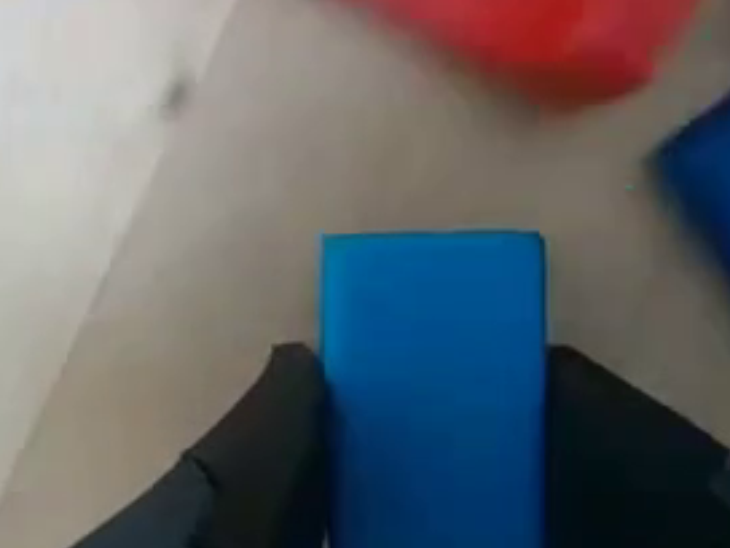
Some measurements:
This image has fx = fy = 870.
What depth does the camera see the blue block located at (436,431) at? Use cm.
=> About 9.6 cm from the camera.
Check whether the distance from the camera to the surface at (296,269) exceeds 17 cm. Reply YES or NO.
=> NO
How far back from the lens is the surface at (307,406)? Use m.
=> That's 0.088 m.
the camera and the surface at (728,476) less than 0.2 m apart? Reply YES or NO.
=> YES
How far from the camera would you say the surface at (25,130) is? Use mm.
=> Approximately 109 mm.
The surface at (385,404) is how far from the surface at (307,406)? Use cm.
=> Roughly 1.1 cm.
